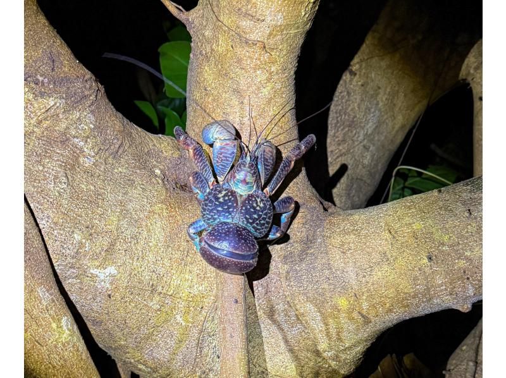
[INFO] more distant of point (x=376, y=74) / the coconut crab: point (x=376, y=74)
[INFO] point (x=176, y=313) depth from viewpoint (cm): 133
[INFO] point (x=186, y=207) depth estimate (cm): 135
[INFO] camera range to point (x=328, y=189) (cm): 182
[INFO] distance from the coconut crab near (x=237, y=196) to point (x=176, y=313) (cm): 23
